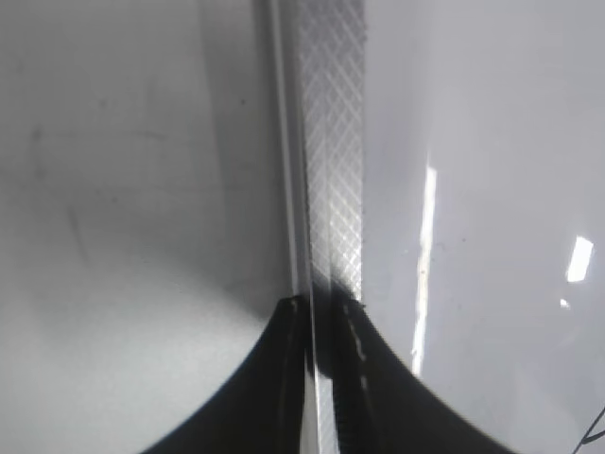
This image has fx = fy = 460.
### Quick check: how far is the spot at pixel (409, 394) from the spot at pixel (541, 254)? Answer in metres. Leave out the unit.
0.091

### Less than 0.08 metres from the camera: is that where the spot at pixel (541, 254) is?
No

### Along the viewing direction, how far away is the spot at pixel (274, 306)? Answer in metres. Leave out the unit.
0.124

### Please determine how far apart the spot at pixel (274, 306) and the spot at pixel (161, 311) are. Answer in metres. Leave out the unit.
0.029

